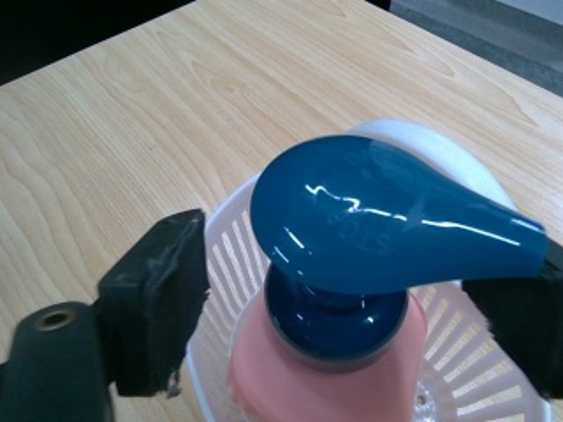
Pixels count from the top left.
Taking the spot at (x=560, y=384) as the closer one, how much farther is the spot at (x=78, y=65)? Use a full sentence.
The spot at (x=78, y=65) is farther from the camera than the spot at (x=560, y=384) by 330 mm.
Given the spot at (x=46, y=194) and the spot at (x=139, y=57), return the one farther from the camera. Use a full sentence.
Of the spot at (x=46, y=194) and the spot at (x=139, y=57), the camera is farther from the spot at (x=139, y=57).
Now find how far the spot at (x=46, y=194) is from the spot at (x=139, y=57). Use a full sentence.
Measured point to point, the spot at (x=139, y=57) and the spot at (x=46, y=194) are 177 mm apart.
what is distance of the spot at (x=358, y=20) to the camera
Use a full sentence.
The distance from the camera to the spot at (x=358, y=20) is 404 mm.
Which of these is closer to the viewer: the spot at (x=542, y=102) or the spot at (x=548, y=60)? Use a full sentence.
Measured from the camera, the closer of the spot at (x=542, y=102) and the spot at (x=548, y=60) is the spot at (x=542, y=102).
